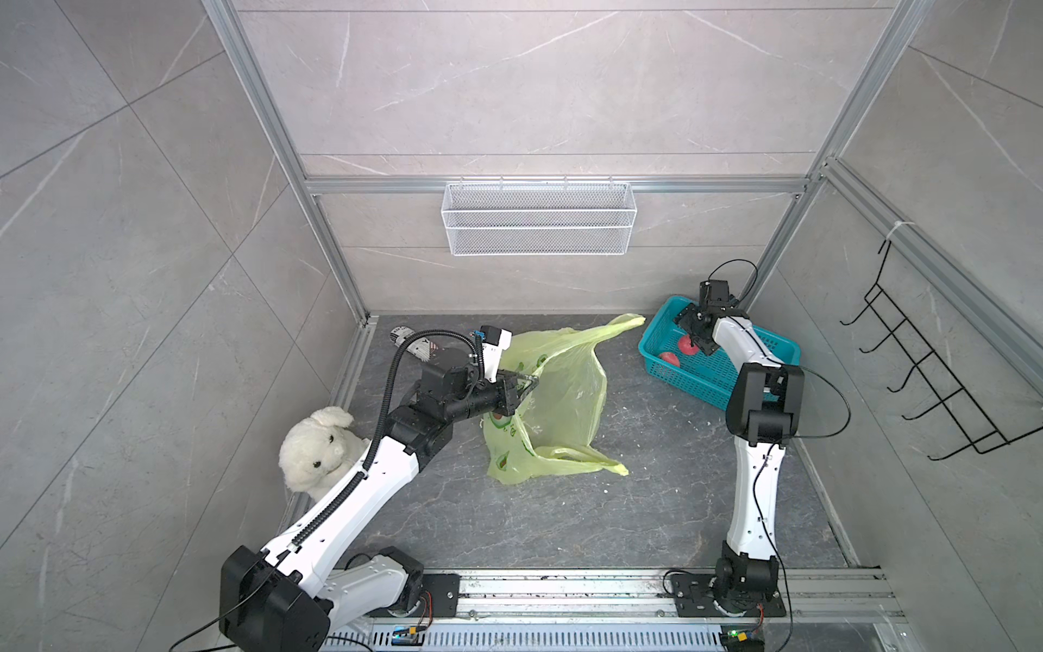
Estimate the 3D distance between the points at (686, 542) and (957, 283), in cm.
64.1
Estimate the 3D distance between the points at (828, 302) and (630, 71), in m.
0.682
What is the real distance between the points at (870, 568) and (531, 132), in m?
1.146
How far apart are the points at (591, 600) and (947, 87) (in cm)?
108.4
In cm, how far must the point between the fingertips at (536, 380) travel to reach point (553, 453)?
14.0
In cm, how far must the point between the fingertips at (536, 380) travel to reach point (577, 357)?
16.0
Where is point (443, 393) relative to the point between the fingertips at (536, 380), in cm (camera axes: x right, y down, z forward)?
-13.5, 0.5, -16.1
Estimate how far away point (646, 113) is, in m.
0.825
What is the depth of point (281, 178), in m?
0.884
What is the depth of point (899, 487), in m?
0.737
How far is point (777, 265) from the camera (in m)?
1.096
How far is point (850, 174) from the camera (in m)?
0.833
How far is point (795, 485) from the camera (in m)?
0.897
